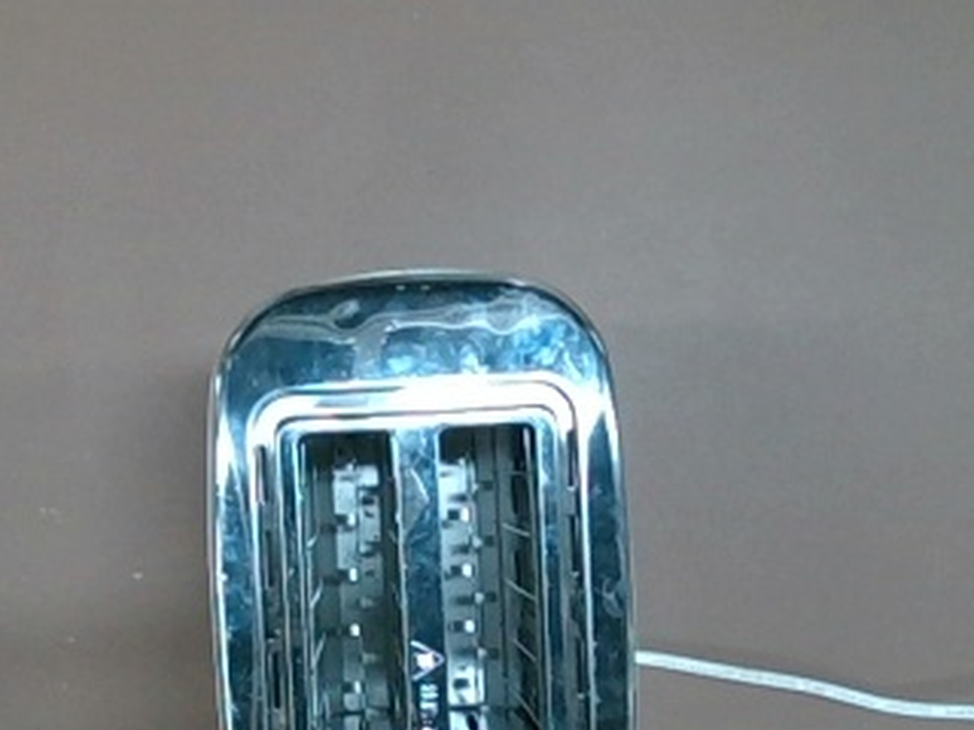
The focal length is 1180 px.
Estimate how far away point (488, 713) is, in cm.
46.6
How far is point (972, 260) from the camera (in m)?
0.61
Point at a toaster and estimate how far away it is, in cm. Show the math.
Pixel: (418, 609)
Edge pixels: (216, 616), (629, 598)
Size in pixels = √((629 - 216)² + (616 - 598)²) = 413 px
True size ≈ 15.5 cm
Distance = focal length × true size / size in pixels = 1180 × 15.5 / 413 = 44.3 cm
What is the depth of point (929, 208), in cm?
61.0
